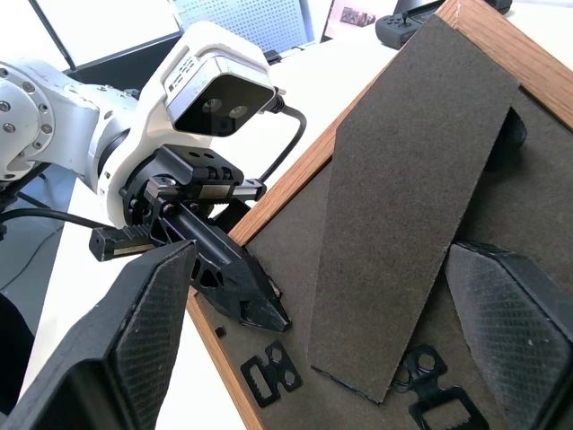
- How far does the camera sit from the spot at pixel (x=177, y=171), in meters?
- 0.160 meters
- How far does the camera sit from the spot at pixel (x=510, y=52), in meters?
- 0.096 meters
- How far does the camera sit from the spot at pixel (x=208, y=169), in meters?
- 0.167 meters
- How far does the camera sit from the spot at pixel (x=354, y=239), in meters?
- 0.112 meters
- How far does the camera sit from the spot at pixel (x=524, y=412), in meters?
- 0.067 meters
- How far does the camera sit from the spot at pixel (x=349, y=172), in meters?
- 0.110 meters
